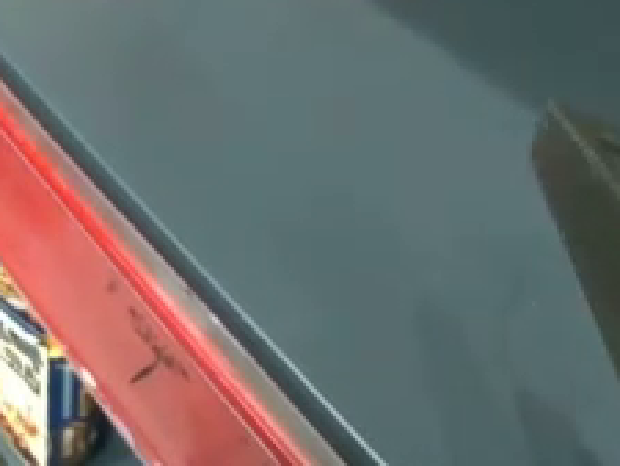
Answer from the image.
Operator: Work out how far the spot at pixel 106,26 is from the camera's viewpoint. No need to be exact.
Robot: roughly 31 centimeters
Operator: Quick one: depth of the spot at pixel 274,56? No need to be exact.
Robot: roughly 31 centimeters
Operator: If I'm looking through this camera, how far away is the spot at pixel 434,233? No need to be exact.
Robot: roughly 26 centimeters
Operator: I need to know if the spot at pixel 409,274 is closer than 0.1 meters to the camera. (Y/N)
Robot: N
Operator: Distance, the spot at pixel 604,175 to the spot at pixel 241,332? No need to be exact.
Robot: roughly 14 centimeters
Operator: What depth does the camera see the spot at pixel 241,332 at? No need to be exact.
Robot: roughly 24 centimeters
